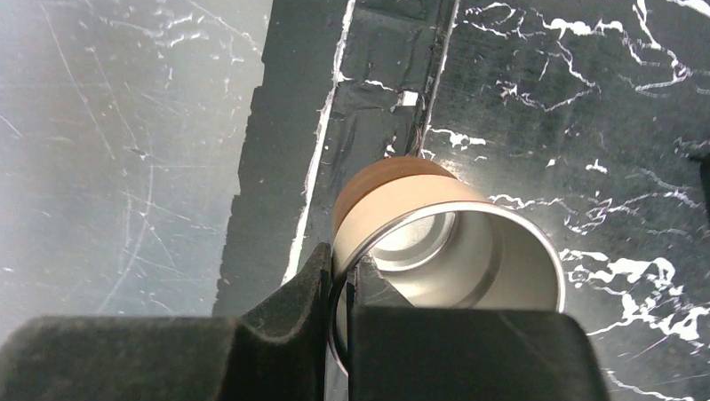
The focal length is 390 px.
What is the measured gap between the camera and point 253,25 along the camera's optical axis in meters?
0.276

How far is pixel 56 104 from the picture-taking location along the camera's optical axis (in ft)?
0.936

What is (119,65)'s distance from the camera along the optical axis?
0.923 ft

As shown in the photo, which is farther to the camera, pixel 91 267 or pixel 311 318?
pixel 91 267

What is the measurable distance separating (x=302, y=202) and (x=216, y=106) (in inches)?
3.69

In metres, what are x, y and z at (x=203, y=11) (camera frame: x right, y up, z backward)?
(-0.107, 0.135, -0.276)

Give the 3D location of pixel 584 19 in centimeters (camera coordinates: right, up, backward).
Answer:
(16.5, 13.1, -27.2)

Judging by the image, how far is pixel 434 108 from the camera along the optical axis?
28.1 centimetres

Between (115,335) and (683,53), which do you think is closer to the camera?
(115,335)

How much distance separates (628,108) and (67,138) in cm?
41.6

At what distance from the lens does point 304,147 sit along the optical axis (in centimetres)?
28.5

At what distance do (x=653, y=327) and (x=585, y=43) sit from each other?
226 millimetres

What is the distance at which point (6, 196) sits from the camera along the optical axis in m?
0.294

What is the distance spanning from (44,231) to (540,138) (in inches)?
15.01

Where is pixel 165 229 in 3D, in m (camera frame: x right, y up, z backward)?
(-0.143, -0.022, -0.293)

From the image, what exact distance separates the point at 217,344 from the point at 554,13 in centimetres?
32.1

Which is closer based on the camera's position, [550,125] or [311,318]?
[311,318]

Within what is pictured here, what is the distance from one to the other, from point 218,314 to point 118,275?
0.270 feet

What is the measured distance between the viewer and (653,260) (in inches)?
11.41

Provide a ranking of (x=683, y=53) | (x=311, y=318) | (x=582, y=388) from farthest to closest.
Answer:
(x=683, y=53), (x=311, y=318), (x=582, y=388)

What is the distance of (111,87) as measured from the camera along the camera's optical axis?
11.15 inches

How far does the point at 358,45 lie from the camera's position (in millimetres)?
278

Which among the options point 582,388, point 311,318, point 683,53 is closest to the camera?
point 582,388
